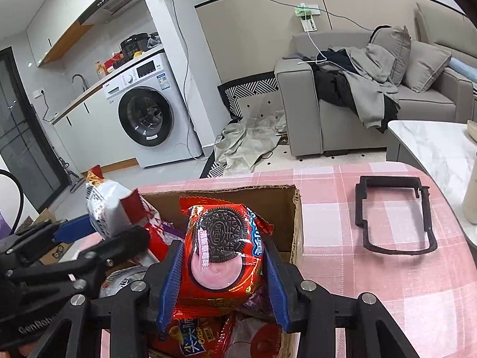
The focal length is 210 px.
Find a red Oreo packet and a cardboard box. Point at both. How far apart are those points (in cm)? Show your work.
Red Oreo packet: pixel (222, 244), depth ≈ 10.4 cm
Cardboard box: pixel (278, 204), depth ≈ 21.0 cm
Offset across the image ≈ 5.9 cm
Depth offset = 21.0 - 10.4 = 10.6 cm
Straight-line distance = sqrt(offset across the image^2 + depth offset^2) = sqrt(5.9^2 + 10.6^2) = 12.1 cm
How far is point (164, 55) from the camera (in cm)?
138.9
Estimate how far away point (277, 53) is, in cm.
176.3
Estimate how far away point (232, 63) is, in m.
1.934
